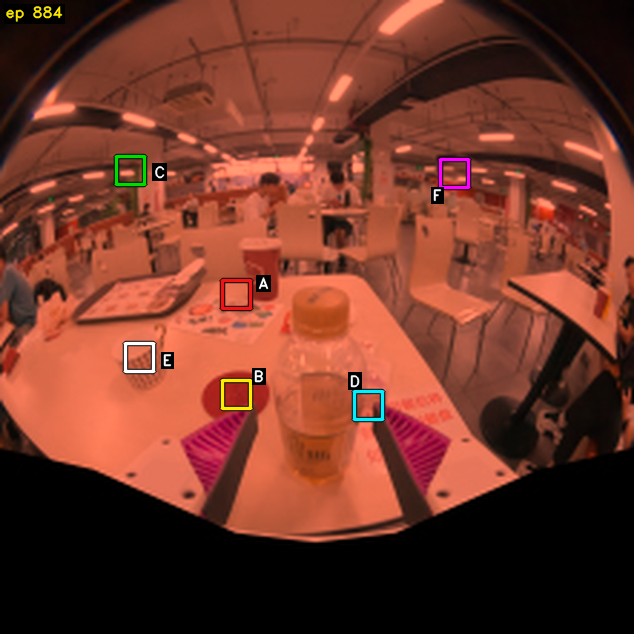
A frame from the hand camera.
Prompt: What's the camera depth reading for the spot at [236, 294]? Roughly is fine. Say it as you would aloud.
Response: fifty-seven centimetres

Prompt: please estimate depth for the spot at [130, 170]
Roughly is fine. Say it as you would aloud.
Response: four hundred thirty-five centimetres

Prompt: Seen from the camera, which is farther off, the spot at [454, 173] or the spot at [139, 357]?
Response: the spot at [454, 173]

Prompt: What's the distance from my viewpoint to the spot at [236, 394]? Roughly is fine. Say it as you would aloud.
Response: thirty centimetres

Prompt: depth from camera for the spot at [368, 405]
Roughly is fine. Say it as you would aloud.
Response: twenty-seven centimetres

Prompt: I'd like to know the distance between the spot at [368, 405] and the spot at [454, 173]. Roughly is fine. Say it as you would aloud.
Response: eight hundred sixty-one centimetres

